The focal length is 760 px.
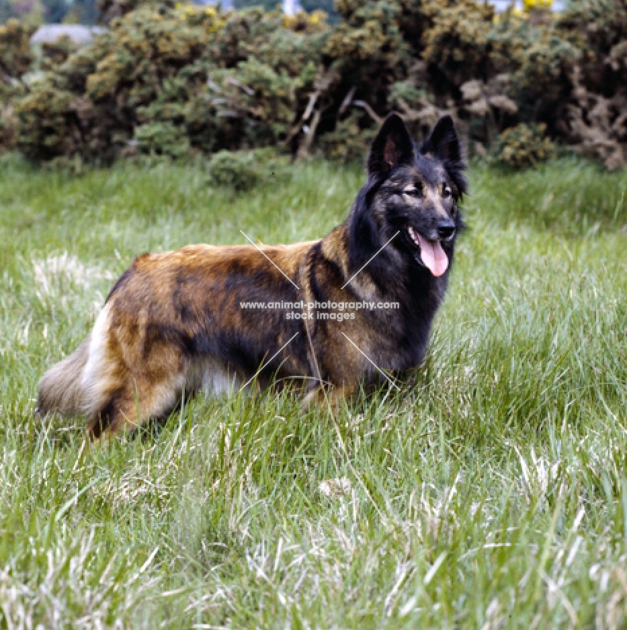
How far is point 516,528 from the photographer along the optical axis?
88.7 inches

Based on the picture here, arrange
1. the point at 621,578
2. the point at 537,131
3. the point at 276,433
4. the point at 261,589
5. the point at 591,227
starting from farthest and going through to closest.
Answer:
the point at 537,131 → the point at 591,227 → the point at 276,433 → the point at 261,589 → the point at 621,578

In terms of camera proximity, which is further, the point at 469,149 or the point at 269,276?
the point at 469,149

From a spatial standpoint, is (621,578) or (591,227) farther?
(591,227)

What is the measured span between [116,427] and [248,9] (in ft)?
21.7

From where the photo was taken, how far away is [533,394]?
3.32 m

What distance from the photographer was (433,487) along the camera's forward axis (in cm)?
264

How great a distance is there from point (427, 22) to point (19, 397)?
20.6 feet

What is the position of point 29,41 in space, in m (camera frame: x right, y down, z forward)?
(-4.15, -4.00, 11.10)

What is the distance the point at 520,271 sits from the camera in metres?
5.04

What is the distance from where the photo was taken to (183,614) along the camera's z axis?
7.35 feet

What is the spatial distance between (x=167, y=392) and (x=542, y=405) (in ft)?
5.62

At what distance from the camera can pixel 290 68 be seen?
8.23 meters

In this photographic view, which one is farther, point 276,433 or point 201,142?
point 201,142

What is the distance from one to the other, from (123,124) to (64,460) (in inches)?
264

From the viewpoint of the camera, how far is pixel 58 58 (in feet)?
32.1

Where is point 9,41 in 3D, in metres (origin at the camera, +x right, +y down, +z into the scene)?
(-4.24, -3.81, 10.59)

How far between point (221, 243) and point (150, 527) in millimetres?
3507

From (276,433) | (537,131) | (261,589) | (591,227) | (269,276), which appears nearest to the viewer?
(261,589)

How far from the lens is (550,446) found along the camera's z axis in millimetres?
2881

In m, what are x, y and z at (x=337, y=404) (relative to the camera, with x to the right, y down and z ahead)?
(0.11, 0.40, 3.40)

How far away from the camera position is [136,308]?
3.58 metres

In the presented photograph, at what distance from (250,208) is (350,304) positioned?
11.7 ft
